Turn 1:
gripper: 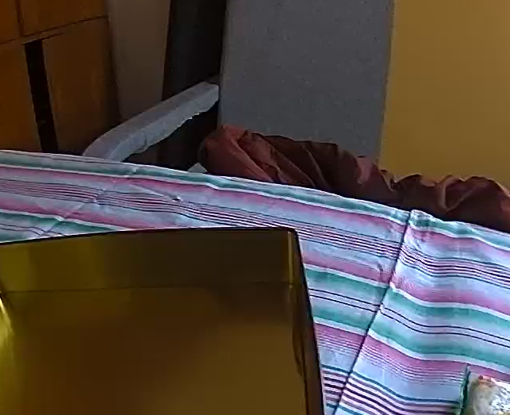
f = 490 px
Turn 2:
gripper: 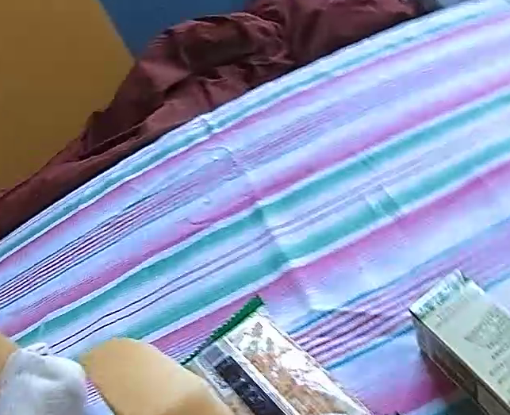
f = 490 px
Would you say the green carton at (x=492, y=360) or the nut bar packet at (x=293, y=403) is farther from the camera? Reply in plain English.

Ranking the green carton at (x=492, y=360) and the nut bar packet at (x=293, y=403) by depth, the farther comes out as the nut bar packet.

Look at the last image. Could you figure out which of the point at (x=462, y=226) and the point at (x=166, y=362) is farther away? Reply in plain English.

Measured from the camera, the farther of the point at (x=462, y=226) and the point at (x=166, y=362) is the point at (x=462, y=226).

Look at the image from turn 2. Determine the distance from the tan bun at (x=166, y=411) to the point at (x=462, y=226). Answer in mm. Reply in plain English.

The actual distance between the tan bun at (x=166, y=411) and the point at (x=462, y=226) is close to 187 millimetres.

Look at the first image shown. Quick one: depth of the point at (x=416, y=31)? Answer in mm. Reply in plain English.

The depth of the point at (x=416, y=31) is 925 millimetres.

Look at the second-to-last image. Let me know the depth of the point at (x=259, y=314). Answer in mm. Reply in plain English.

Measured from the camera, the point at (x=259, y=314) is 358 millimetres away.

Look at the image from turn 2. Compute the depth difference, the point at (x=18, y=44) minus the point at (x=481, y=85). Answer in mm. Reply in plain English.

Subtracting the depth of the point at (x=481, y=85) from that of the point at (x=18, y=44) gives 481 millimetres.

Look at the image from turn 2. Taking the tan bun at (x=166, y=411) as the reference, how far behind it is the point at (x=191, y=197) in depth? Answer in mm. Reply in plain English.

Behind the tan bun at (x=166, y=411), at a greater camera distance, sits the point at (x=191, y=197), by 198 millimetres.

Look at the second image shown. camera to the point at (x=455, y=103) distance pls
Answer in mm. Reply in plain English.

In camera coordinates, the point at (x=455, y=103) has a depth of 341 millimetres.

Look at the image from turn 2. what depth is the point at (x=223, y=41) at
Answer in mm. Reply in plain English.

The z-distance from the camera to the point at (x=223, y=41) is 605 millimetres.

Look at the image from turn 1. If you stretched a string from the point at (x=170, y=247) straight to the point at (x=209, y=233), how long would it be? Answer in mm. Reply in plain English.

The Euclidean distance from the point at (x=170, y=247) to the point at (x=209, y=233) measures 34 millimetres.

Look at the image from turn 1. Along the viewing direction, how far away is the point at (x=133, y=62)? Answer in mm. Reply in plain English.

The point at (x=133, y=62) appears at a camera distance of 1497 millimetres.

